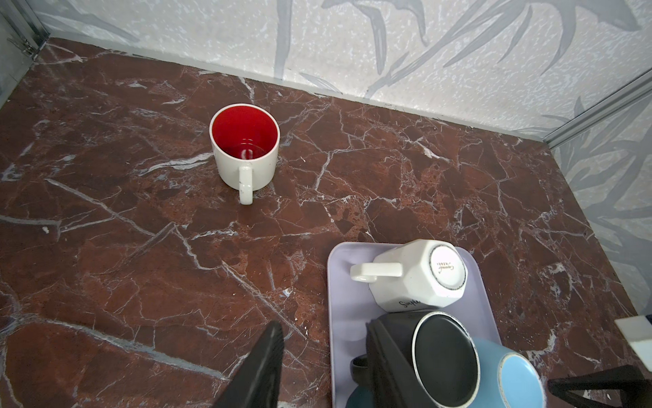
Q1. Which way, left or right in the image, would the light blue mug near 510,381 be shoved if the handle near 365,272 were pushed straight into it?
A1. Right.

Q2. Would the white mug near 243,129 have to shift left in the image to move horizontally toward the light blue mug near 510,381?
A2. No.

Q3. If you index the photo as a matrix with rows counted from the top, does the white mug near 243,129 sit in a later row than the handle near 365,272?
A3. No.

Q4. Between the claim that the handle near 365,272 is further left than the white mug near 243,129 and the claim that the white mug near 243,129 is further left than the handle near 365,272, which is mistaken, the first claim or the second claim?
A4. The first claim.

Q5. Turn the image a quarter turn counterclockwise. Which of the light blue mug near 510,381 or the white mug near 243,129 would then be further right?
A5. The light blue mug.

